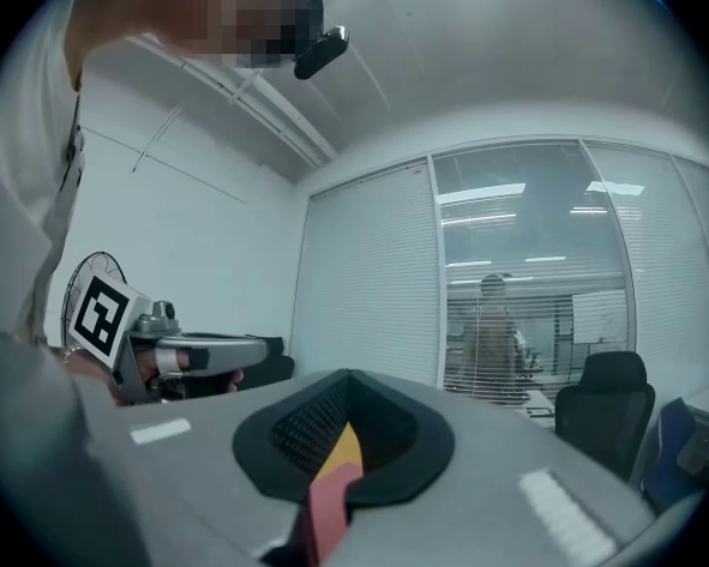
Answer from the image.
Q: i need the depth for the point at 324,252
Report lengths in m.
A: Looks like 1.363 m.
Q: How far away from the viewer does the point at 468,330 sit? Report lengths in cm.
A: Maybe 79.7 cm.
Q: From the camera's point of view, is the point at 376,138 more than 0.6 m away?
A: yes
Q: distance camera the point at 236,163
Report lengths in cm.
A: 127.3 cm or so.
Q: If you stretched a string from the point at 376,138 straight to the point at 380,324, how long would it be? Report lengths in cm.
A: Around 153.3 cm, point to point.
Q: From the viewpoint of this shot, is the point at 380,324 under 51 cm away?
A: no
